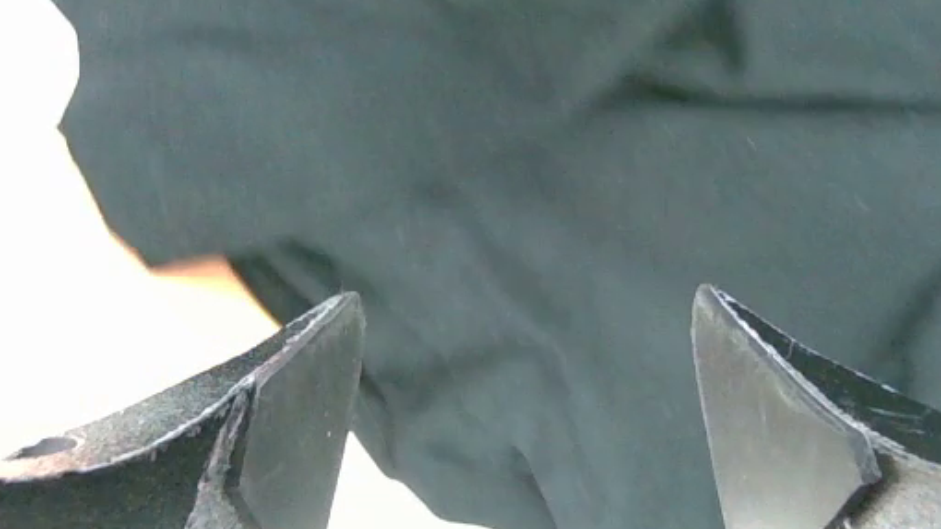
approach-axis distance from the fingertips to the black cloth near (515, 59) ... 99 millimetres
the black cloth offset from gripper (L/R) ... left 3 millimetres
